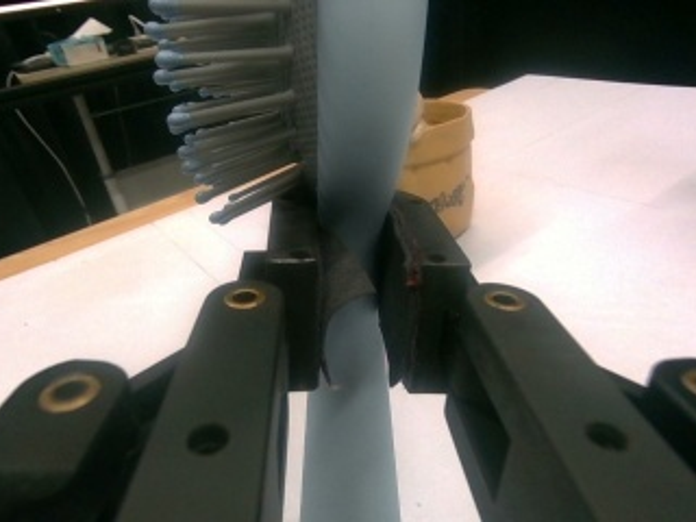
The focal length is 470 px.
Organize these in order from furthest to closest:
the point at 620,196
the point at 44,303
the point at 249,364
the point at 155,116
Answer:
the point at 155,116, the point at 620,196, the point at 44,303, the point at 249,364

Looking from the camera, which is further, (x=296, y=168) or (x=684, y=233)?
(x=684, y=233)

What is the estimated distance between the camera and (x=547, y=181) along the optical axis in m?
0.362

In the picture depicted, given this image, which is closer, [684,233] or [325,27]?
[325,27]

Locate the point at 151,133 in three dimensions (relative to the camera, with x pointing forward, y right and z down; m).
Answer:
(1.593, -0.682, -0.440)

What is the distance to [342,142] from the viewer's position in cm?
8.6

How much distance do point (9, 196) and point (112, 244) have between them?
1.254m

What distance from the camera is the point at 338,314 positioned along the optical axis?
0.093 meters

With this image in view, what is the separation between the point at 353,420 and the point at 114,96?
67.23 inches

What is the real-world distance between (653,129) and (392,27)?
438 mm

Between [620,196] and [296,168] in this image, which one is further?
[620,196]

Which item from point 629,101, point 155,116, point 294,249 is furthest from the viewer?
point 155,116

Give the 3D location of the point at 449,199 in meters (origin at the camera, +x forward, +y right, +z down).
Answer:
(0.281, 0.059, -0.036)

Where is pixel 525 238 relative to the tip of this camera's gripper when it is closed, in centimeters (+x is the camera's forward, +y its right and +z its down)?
(19.1, 11.0, -1.0)

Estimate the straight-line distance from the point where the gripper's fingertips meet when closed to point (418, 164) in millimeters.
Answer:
167

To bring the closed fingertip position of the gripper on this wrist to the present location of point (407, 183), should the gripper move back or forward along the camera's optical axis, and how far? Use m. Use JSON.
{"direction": "forward", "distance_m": 0.158}

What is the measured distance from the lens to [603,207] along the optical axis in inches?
12.50

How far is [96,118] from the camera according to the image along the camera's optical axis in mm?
1463

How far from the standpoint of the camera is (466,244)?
300 millimetres

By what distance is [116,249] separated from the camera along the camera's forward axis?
360 mm

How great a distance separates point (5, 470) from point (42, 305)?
11.95 inches

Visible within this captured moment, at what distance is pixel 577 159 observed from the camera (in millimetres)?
390

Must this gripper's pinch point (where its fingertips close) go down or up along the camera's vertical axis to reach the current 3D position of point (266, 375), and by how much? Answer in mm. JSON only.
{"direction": "down", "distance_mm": 19}

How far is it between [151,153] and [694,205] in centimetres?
162.5

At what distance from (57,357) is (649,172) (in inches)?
16.12

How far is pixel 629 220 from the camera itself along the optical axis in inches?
11.86

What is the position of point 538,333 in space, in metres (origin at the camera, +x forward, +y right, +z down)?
(0.071, 0.028, 0.011)
